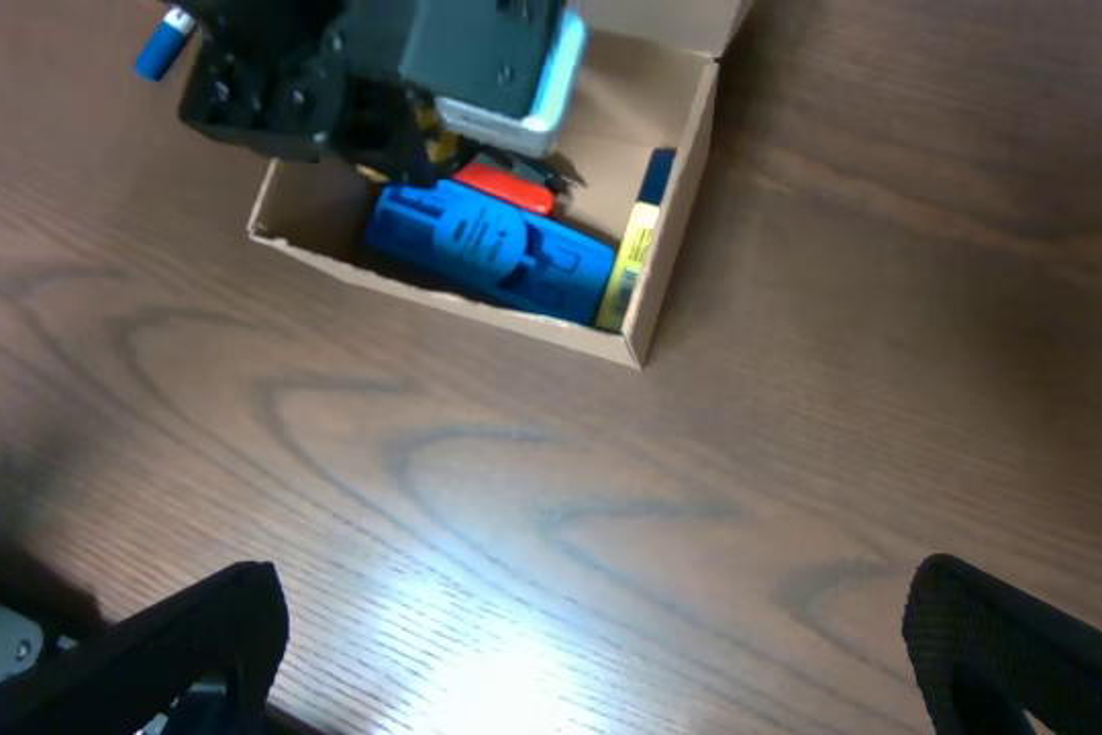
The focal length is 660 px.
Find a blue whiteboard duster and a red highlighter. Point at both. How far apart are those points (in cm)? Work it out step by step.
Blue whiteboard duster: pixel (501, 252), depth ≈ 36.9 cm
Red highlighter: pixel (496, 180), depth ≈ 38.0 cm
Gap in the image plane ≈ 4.3 cm
Depth gap = 38.0 - 36.9 = 1.1 cm
Straight-line distance = √(gap in the image plane² + depth gap²) = √(4.3² + 1.1²) = 4.4 cm
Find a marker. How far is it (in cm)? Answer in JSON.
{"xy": [174, 31], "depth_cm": 44.0}
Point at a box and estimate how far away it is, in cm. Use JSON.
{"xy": [645, 84], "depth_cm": 33.2}
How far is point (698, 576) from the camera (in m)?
0.359
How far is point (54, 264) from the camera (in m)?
0.440
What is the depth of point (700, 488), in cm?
36.6
